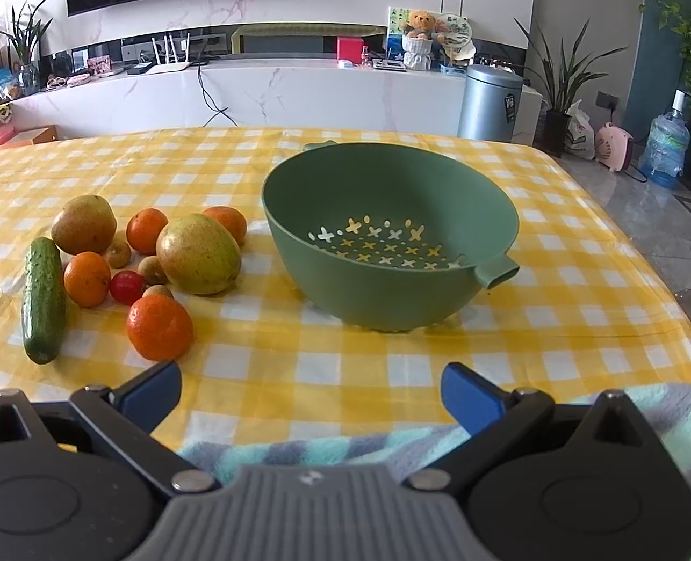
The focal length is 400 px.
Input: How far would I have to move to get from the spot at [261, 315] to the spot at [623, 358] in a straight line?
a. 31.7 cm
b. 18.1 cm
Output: a. 31.7 cm
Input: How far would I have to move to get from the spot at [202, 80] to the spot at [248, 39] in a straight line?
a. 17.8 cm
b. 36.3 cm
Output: b. 36.3 cm
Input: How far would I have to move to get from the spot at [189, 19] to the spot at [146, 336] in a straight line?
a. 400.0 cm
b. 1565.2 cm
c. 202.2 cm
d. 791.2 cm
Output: c. 202.2 cm
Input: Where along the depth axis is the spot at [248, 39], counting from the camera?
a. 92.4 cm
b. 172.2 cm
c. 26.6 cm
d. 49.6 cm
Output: b. 172.2 cm
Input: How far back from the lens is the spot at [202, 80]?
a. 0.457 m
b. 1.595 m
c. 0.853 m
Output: b. 1.595 m
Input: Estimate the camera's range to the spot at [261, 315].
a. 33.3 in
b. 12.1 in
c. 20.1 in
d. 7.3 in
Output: b. 12.1 in
